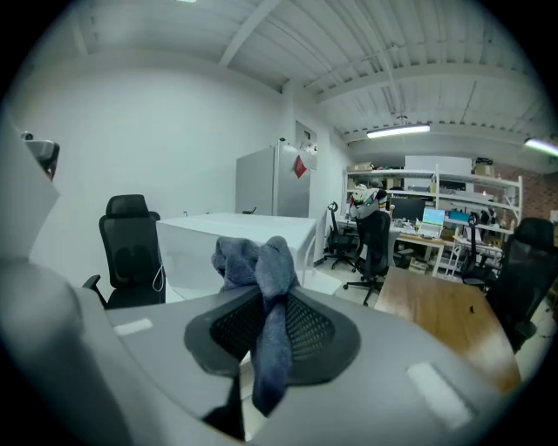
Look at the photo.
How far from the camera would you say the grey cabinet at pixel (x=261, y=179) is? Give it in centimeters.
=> 99.2 centimeters
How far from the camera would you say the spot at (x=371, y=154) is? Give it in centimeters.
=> 274.7 centimeters
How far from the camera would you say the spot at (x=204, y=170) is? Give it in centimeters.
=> 110.7 centimeters
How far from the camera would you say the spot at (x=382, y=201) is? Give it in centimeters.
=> 107.5 centimeters
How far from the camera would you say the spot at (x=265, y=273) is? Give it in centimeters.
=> 9.8 centimeters
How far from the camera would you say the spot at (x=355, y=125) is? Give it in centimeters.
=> 234.3 centimeters
